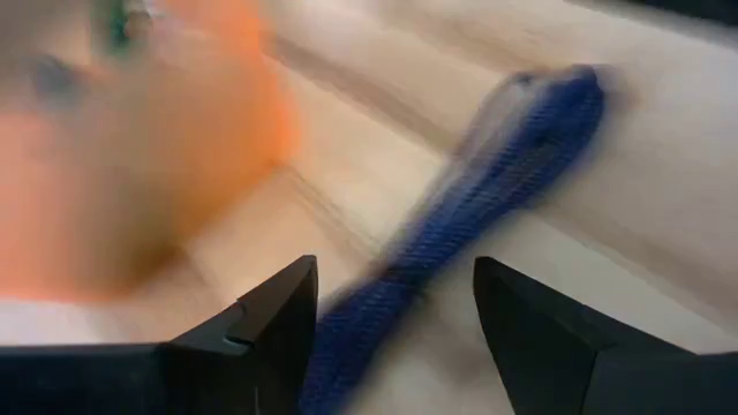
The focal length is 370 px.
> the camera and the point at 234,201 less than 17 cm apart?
Yes
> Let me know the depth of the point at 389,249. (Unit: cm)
11.4
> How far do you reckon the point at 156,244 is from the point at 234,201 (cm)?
3.2
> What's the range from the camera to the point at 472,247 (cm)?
10.8
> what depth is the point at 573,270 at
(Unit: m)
0.099
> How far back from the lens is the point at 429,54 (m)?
0.147
